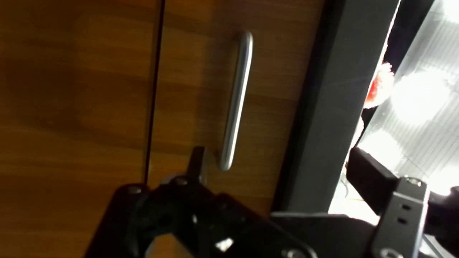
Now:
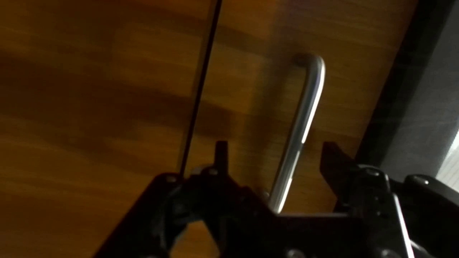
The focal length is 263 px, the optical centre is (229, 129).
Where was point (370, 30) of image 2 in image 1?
[292, 8]
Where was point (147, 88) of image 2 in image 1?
[110, 71]
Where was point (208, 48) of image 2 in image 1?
[159, 32]
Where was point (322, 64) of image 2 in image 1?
[250, 39]
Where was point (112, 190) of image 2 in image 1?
[90, 163]
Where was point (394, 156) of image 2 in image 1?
[321, 110]
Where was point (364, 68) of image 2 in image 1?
[292, 40]
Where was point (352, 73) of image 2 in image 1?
[282, 45]
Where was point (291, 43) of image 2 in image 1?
[228, 23]
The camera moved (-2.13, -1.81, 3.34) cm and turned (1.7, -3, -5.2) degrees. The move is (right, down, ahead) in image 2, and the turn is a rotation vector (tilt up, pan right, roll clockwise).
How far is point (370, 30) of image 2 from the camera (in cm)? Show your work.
Match in image 1: (292, 8)
Lens distortion: small
Corrected for the turn = (292, 8) rotated by (-1.7, 3, 5.2) degrees = (316, 22)
Shift in x = 316 - 370 = -54 px
Pixels from centre = 316 - 229 = 87 px
Depth = (focal length · move right - pixels from centre · move ahead) / shift = (263 · (-2.13) - 87 · 3.34) / (-54) = (-560.19 - 290.58) / (-54) = -850.77 / (-54) = 15.8 cm
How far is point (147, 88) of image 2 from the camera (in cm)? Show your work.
Match in image 1: (110, 71)
Lens distortion: small
Corrected for the turn = (110, 71) rotated by (-1.7, 3, 5.2) degrees = (132, 71)
Shift in y = 71 - 88 = -17 px
Pixels from centre = 71 - 129 = -58 px
Depth = (focal length · move down - pixels from centre · move ahead) / shift = (263 · (-1.81) - (-58) · 3.34) / (-17) = (-476.03 - (-193.72)) / (-17) = -282.31 / (-17) = 16.6 cm
